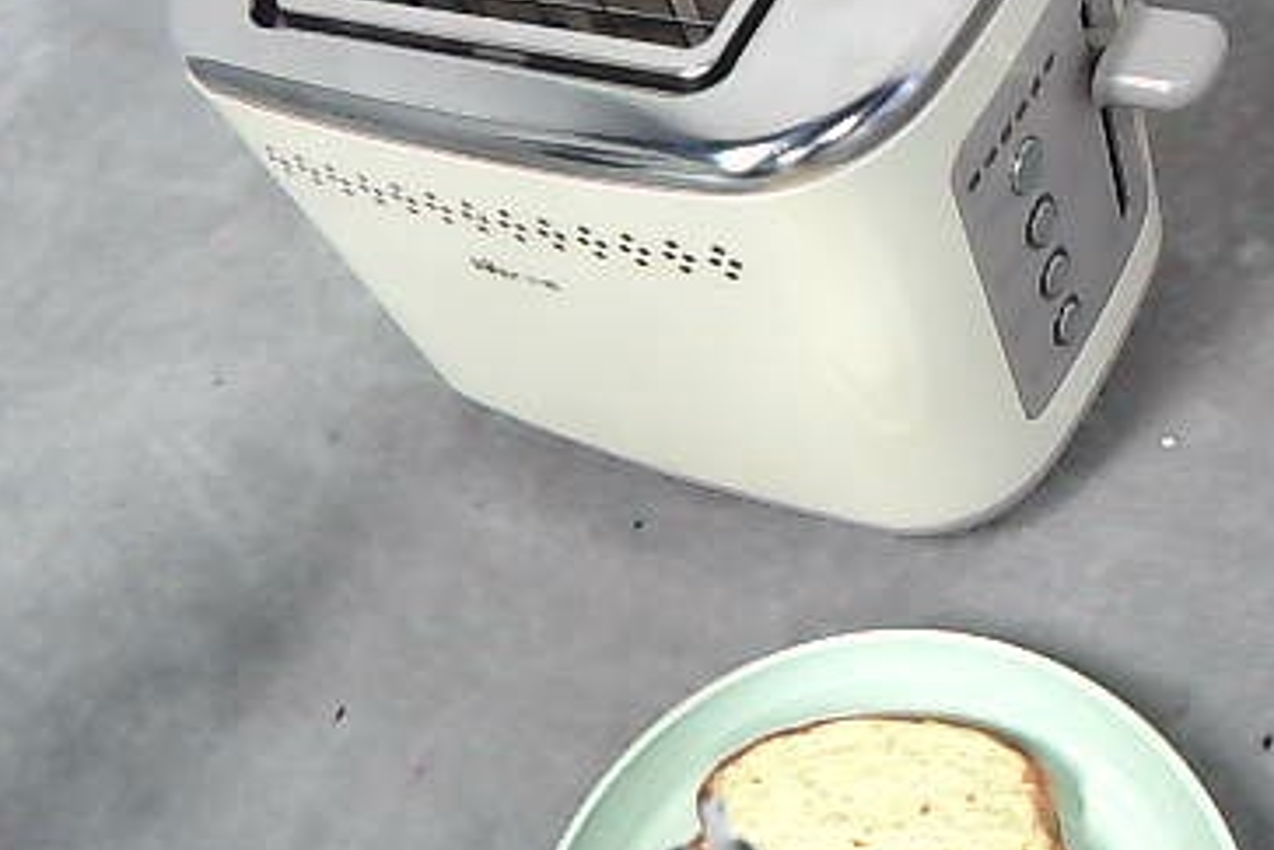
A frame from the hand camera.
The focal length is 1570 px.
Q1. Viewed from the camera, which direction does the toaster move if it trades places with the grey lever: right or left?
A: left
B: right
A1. B

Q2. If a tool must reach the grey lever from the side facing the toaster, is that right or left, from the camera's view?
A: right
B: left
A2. B

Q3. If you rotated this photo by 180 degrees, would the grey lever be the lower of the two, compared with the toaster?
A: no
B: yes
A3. B

